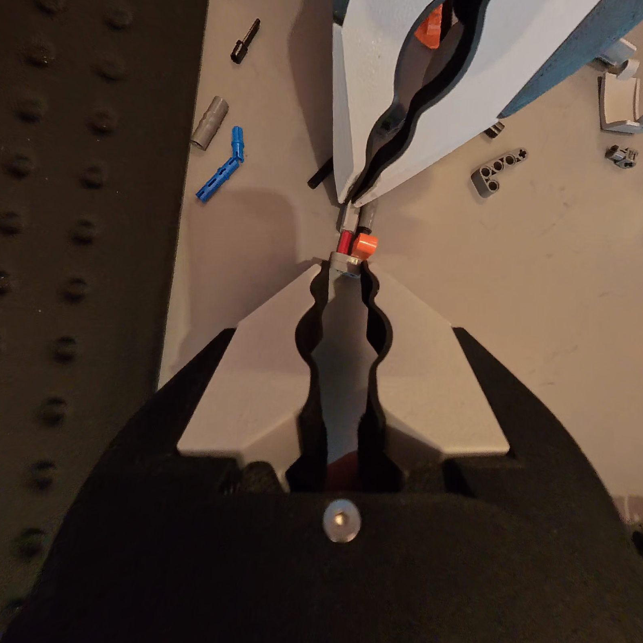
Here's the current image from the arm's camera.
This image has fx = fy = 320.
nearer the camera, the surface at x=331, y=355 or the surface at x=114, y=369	surface at x=114, y=369
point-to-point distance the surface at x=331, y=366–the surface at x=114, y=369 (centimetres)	8.6
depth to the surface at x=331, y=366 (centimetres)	15.5
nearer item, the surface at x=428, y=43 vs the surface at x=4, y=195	surface at x=4, y=195
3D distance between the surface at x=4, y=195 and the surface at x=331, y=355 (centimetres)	13.7
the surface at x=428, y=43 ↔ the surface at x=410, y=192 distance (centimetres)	8.2
